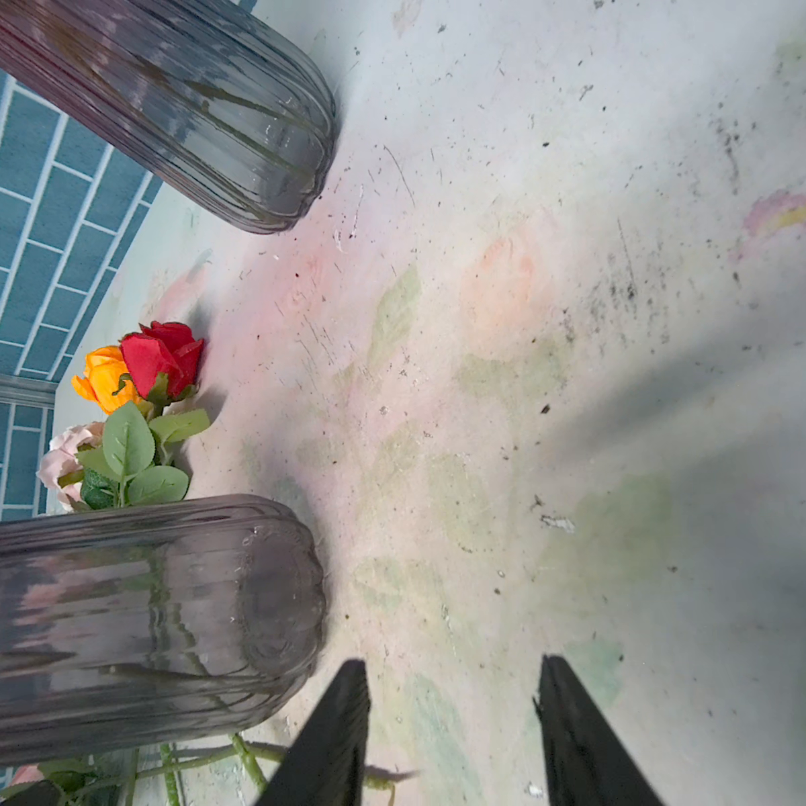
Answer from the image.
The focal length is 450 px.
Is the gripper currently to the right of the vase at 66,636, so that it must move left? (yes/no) Yes
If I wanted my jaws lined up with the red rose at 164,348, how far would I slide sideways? Left by 20.3 cm
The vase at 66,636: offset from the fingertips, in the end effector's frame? Left by 13.7 cm, down by 5.2 cm and forward by 5.4 cm
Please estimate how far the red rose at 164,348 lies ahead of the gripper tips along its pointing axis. Roughly 25.9 cm
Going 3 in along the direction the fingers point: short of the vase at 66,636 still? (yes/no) No
